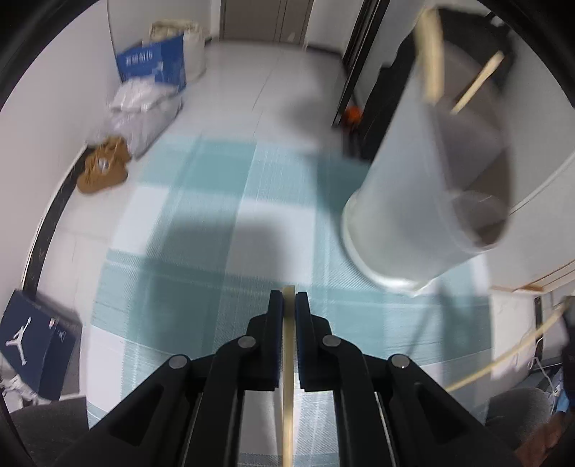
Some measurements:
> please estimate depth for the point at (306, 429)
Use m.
0.131
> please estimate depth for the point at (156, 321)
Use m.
0.149
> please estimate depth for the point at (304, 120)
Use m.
0.926
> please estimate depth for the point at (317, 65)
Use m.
1.319
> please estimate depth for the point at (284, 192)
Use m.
0.219
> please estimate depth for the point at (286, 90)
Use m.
1.040
